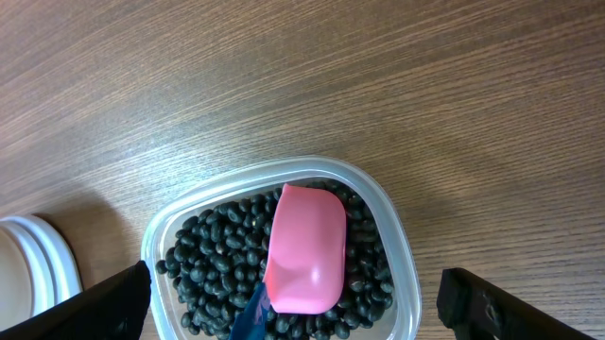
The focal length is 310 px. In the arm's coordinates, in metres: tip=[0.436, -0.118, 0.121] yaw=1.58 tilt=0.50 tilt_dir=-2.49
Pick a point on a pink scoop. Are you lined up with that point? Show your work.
Pink scoop: pixel (305, 263)
Going straight down, the gripper lands at: (345, 228)
Gap right in the picture: about -0.016 m
Gap up in the picture: about -0.015 m
Picture right, in the arm's axes = (cos(yaw), sin(yaw)) = (cos(1.58), sin(1.58)) = (-0.009, 1.000)
Picture up, in the arm's axes = (-sin(yaw), cos(yaw)) = (-1.000, -0.009)
Move = gap right * picture right + gap up * picture up = -0.016 * (-0.009, 1.000) + (-0.015) * (-1.000, -0.009) = (0.015, -0.016) m
Goal = tip + move = (0.436, -0.118) + (0.015, -0.016) = (0.451, -0.134) m
Distance to move = sqrt(0.015^2 + (-0.016)^2) = 0.022 m
Lined up (within 0.02 m)? 0.022 >= 0.02, so no
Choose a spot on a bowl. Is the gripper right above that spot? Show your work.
Bowl: pixel (249, 180)
Going straight down, the gripper lands at: (345, 228)
Gap right in the picture: about -0.053 m
Gap up in the picture: about 0.026 m
Picture right, in the arm's axes = (cos(yaw), sin(yaw)) = (cos(1.58), sin(1.58)) = (-0.009, 1.000)
Picture up, in the arm's axes = (-sin(yaw), cos(yaw)) = (-1.000, -0.009)
Move = gap right * picture right + gap up * picture up = -0.053 * (-0.009, 1.000) + 0.026 * (-1.000, -0.009) = (-0.026, -0.053) m
Goal = tip + move = (0.436, -0.118) + (-0.026, -0.053) = (0.410, -0.171) m
Distance to move = sqrt((-0.026)^2 + (-0.053)^2) = 0.059 m
Lined up (within 0.02 m)? 0.059 >= 0.02, so no
